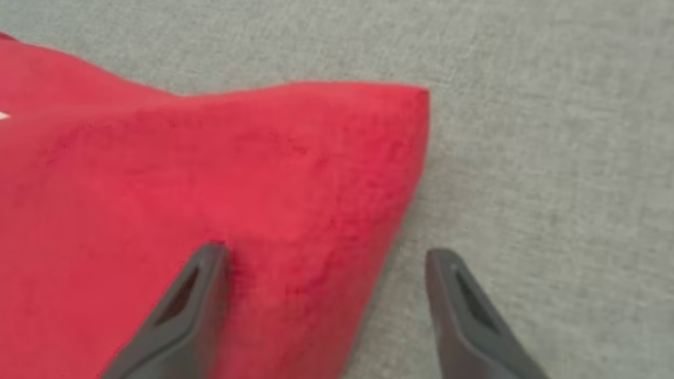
<question>is the spot at (639,256) nearer to camera compared to the spot at (615,20)</question>
<answer>Yes</answer>
<question>is the spot at (528,266) nearer to camera compared to the spot at (631,40)</question>
<answer>Yes</answer>
<question>is the spot at (52,231) nearer to camera compared to the spot at (98,9)</question>
<answer>Yes</answer>
